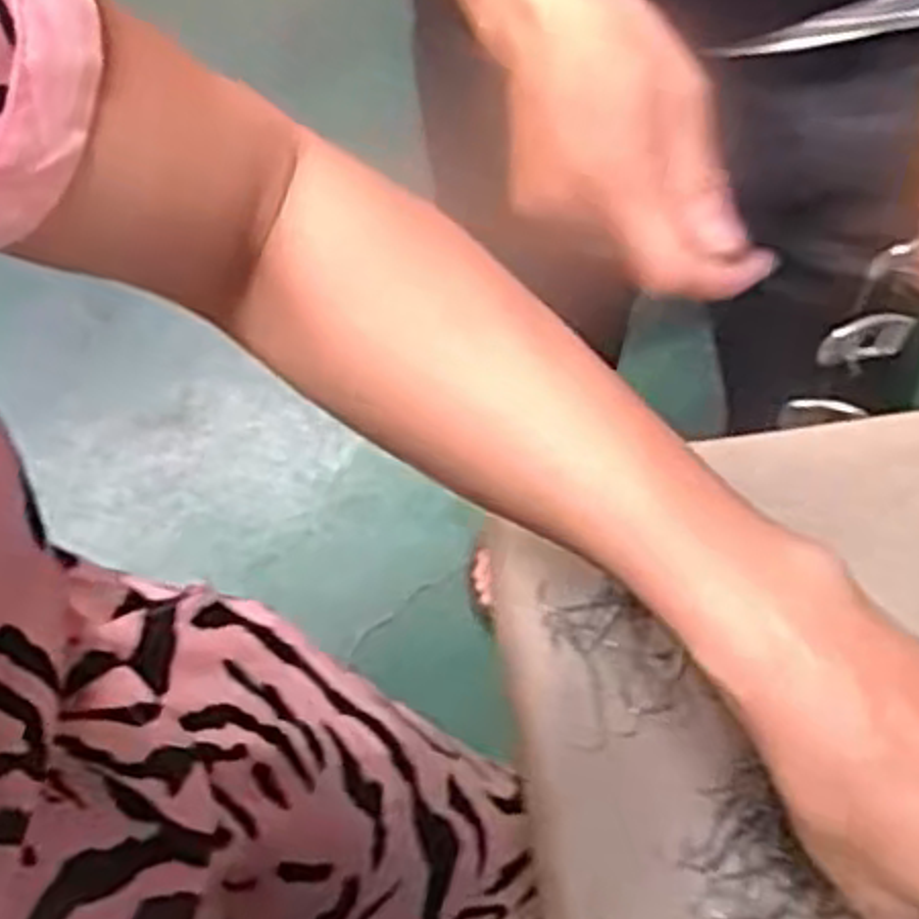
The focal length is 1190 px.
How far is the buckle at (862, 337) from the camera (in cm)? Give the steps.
Edge pixels: (817, 353), (918, 323)
True size ≈ 4.4 cm
Size in the image = √((918 - 817)² + (353 - 323)²) = 105 px
Depth = focal length · true size / size in the image = 1190 · 4.4 / 105 = 49.9 cm
